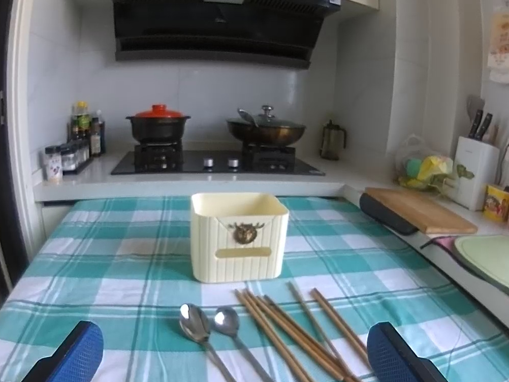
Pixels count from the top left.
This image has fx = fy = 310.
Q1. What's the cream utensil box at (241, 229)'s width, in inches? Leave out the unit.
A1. 6.2

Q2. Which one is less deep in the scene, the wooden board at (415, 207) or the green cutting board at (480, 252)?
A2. green cutting board

